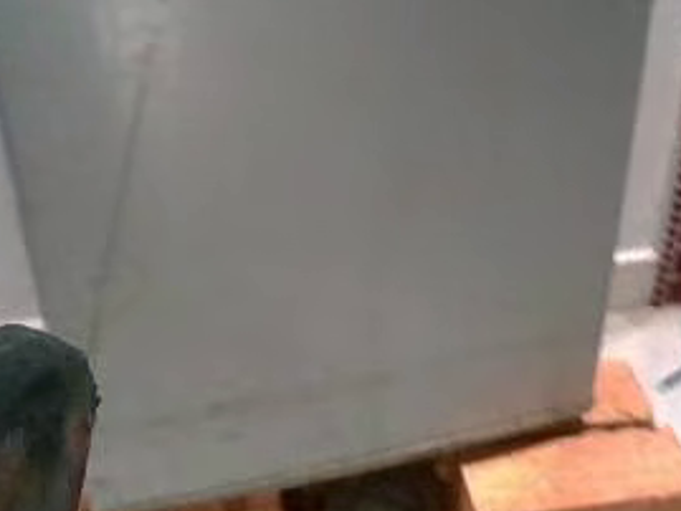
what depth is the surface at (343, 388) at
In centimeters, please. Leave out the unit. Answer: 81.0
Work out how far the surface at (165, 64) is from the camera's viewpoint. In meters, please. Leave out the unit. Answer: 0.627
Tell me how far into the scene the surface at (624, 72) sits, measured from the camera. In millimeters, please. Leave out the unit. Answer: 739
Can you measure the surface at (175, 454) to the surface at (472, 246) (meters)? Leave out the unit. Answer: 0.280
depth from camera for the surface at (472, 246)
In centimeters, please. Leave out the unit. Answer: 78.1
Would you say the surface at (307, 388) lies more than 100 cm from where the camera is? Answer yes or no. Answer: No.
